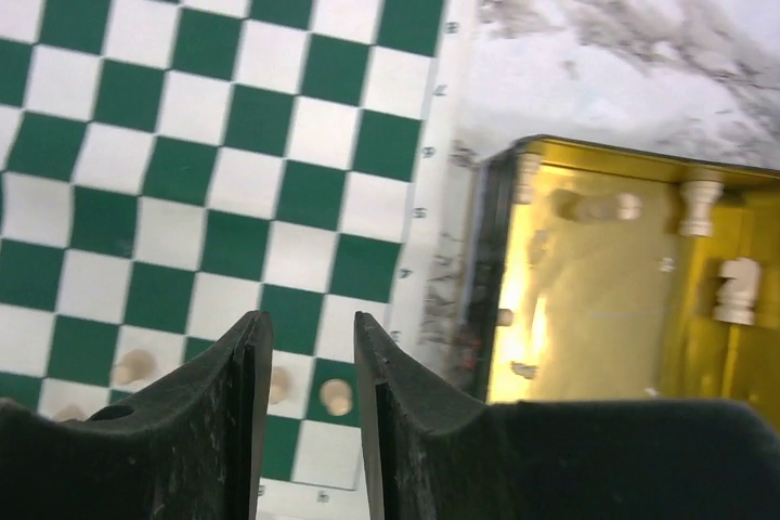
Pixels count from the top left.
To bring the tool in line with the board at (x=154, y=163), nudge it left.
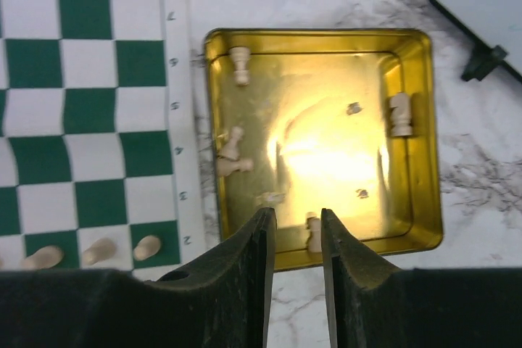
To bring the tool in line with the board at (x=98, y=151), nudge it left.
